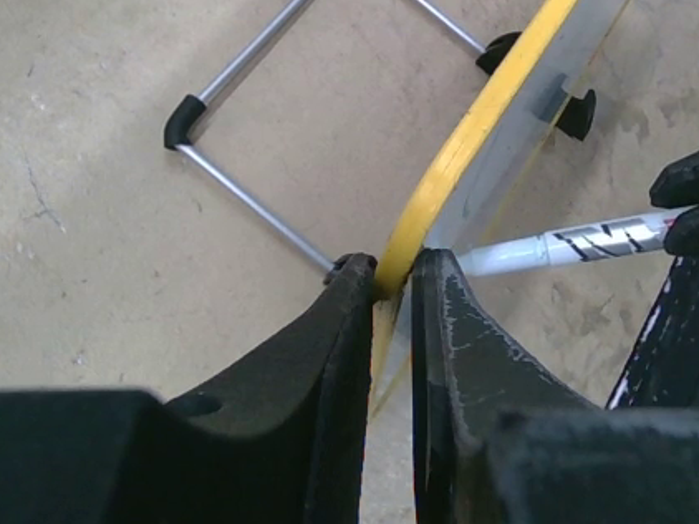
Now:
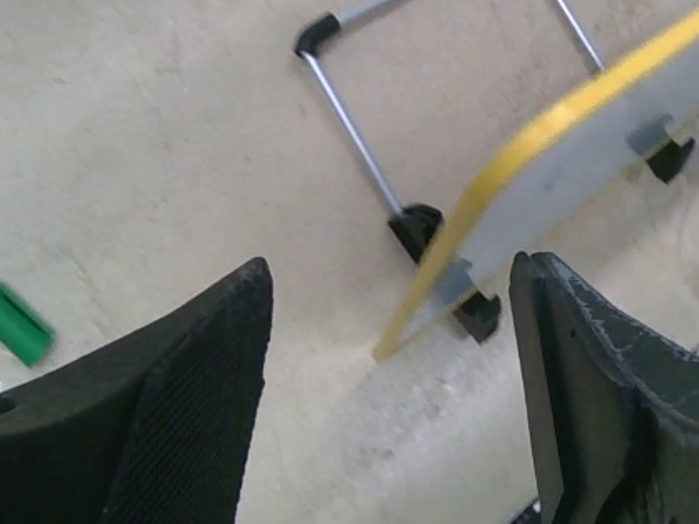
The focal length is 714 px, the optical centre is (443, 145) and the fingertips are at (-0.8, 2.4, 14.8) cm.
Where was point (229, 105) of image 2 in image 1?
[116, 226]
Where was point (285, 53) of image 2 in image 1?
[158, 151]
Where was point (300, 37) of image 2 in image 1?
[167, 130]
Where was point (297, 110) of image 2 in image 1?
[191, 204]
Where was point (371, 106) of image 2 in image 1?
[266, 173]
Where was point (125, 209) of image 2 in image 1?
[42, 378]
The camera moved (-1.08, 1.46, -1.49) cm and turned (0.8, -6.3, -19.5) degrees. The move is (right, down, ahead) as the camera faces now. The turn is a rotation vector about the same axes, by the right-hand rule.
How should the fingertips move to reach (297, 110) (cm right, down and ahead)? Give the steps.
Match in image 1: (191, 204)
Lens distortion: small
Without the rotation = (191, 204) rotated by (-0.8, 6.3, 19.5) degrees = (268, 140)
Parallax in y = 140 - 110 = 30 px
Pixels from centre = 140 - 145 = -5 px
Depth = (focal length * move down - pixels from centre * move ahead) / parallax = (714 * 1.46 - (-5) * (-1.49)) / 30 = (1042.44 - 7.45) / 30 = 1034.99 / 30 = 34.5 cm
Right of the camera = (x - centre x) * depth / focal length = (297 - 443) * 34.5 / 714 = -7.1 cm
Down from the camera = (y - centre y) * depth / focal length = (110 - 145) * 34.5 / 714 = -1.7 cm
Offset = (right, down, depth) - fingertips = (-7.1, -1.7, 34.5) - (-0.8, 2.4, 14.8) = (-6.3, -4.1, 19.7) cm
Would the fingertips close on that exact spot? no
